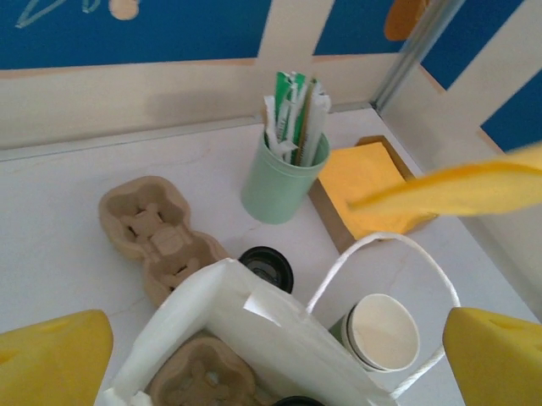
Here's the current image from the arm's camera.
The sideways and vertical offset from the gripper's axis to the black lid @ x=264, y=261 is 1.4 centimeters left and 22.6 centimeters down.
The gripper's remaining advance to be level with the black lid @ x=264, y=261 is 34.4 centimeters.
